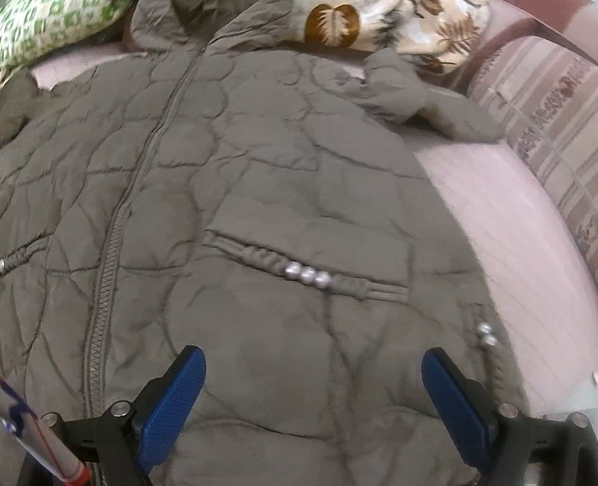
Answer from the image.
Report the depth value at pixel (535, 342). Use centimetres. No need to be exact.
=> around 21 centimetres
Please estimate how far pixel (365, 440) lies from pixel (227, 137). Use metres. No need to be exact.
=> around 0.26 metres
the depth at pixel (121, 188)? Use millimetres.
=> around 193 millimetres
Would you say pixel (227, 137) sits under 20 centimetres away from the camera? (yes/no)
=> no
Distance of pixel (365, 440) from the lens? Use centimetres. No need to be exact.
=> around 12 centimetres
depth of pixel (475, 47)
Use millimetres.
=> around 510 millimetres
